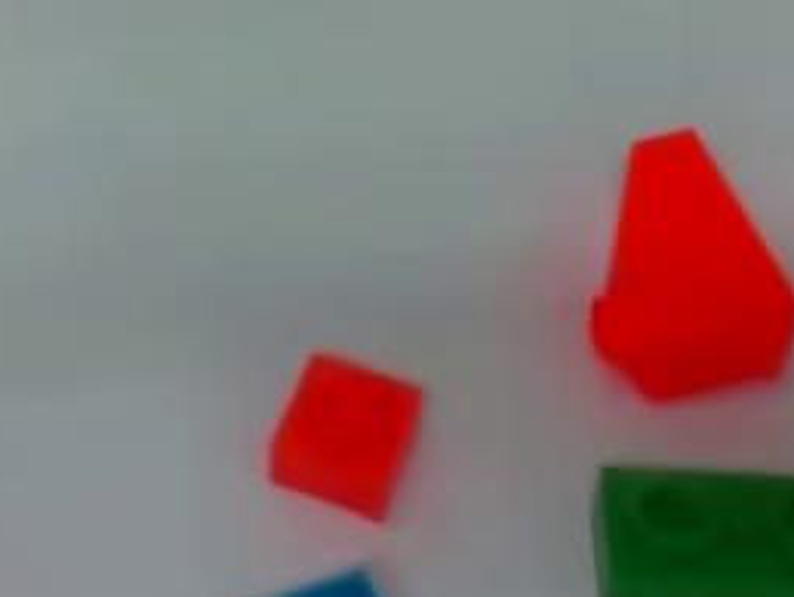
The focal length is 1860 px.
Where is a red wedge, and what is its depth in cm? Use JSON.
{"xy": [693, 272], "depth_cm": 24.0}
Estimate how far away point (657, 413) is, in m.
0.244
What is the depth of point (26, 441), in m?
0.244
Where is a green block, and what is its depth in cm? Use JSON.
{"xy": [737, 540], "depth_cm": 22.2}
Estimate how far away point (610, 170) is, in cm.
27.1
